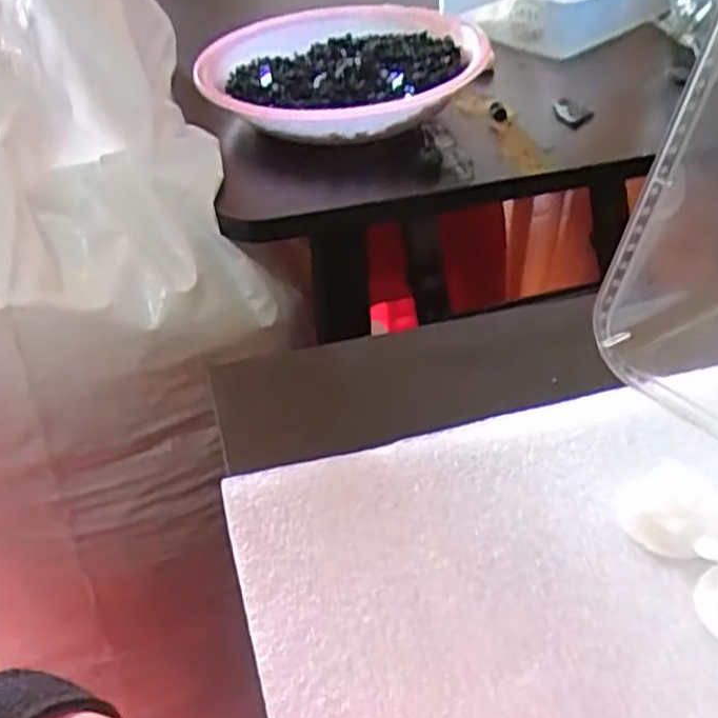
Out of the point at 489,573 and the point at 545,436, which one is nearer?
the point at 489,573

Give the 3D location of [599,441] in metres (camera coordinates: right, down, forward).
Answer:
(0.090, 0.031, 0.291)

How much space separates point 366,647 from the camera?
232mm

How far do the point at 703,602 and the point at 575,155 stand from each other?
0.325m

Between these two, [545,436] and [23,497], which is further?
[23,497]

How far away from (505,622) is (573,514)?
48 millimetres

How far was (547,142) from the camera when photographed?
50.4cm

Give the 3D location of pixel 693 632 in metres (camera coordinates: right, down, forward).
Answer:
(0.101, 0.083, 0.234)

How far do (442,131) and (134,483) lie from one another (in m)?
0.301

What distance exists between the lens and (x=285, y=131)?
482 millimetres

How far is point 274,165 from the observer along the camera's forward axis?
1.785 feet

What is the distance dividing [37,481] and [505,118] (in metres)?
0.377

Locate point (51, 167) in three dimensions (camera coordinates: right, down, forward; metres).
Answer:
(-0.192, -0.119, 0.491)

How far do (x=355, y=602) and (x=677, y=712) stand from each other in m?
0.097

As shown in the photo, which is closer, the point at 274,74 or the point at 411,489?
the point at 411,489

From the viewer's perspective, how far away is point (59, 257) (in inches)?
16.43

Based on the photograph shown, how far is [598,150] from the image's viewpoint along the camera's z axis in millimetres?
489

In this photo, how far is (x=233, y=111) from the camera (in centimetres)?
49.9

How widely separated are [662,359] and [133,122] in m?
0.355

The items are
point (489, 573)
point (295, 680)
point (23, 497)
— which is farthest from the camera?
point (23, 497)

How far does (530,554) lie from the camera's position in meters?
0.256

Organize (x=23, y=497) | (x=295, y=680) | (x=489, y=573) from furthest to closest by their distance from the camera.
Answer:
(x=23, y=497) > (x=489, y=573) > (x=295, y=680)

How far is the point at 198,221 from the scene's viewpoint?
44.1 centimetres
